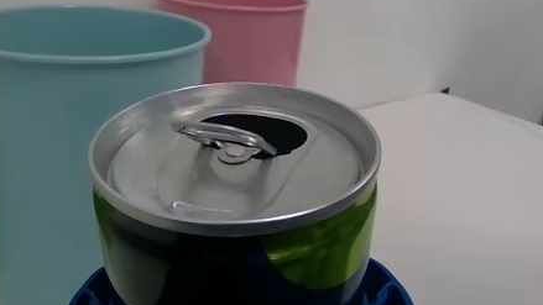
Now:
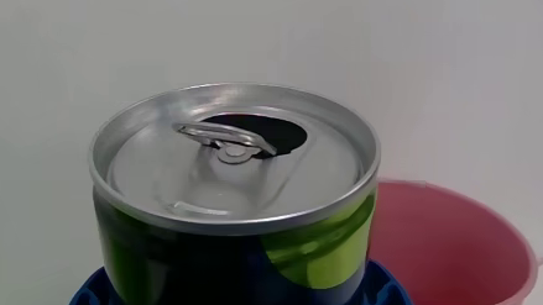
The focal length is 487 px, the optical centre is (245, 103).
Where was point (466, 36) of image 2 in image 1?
out of view
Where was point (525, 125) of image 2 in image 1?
out of view
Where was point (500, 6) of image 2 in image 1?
out of view
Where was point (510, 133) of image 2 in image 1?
out of view
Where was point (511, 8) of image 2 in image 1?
out of view
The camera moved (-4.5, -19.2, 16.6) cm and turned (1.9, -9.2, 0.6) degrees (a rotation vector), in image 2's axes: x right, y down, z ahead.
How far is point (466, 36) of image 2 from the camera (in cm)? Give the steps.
In image 1: out of view, so can't triangulate
Depth ≈ 43.2 cm
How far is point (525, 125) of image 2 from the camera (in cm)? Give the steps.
In image 1: out of view, so can't triangulate
Depth ≈ 52.1 cm
